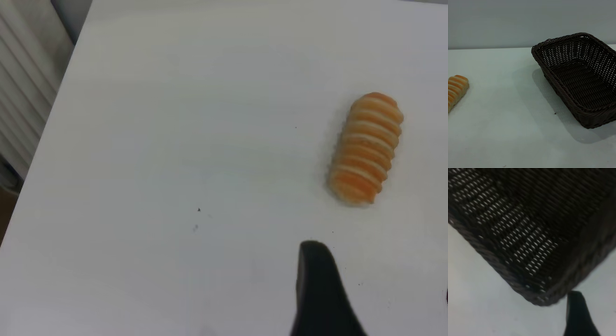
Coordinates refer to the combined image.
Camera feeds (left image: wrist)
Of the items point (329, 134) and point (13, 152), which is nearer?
point (329, 134)

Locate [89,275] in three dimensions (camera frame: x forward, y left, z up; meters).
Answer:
(0.467, 0.150, -0.111)

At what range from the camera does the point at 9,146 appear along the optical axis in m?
0.764

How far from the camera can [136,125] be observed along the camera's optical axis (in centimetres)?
54.9

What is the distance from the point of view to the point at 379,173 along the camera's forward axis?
472 millimetres

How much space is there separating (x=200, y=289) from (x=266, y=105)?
248 mm

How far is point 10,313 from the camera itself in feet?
1.485

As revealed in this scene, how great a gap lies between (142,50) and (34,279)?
0.329 meters

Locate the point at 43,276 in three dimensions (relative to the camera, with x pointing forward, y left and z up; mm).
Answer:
(468, 200, -113)

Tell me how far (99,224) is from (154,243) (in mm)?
68

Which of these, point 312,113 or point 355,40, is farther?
point 355,40

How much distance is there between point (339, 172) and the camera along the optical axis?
0.477 metres

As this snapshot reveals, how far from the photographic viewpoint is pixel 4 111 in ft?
2.340

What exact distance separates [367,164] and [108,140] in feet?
1.024

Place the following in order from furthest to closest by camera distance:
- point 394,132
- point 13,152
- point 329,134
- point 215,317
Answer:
1. point 13,152
2. point 329,134
3. point 394,132
4. point 215,317

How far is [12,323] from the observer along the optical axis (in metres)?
0.448

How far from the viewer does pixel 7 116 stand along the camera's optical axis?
72.4 cm
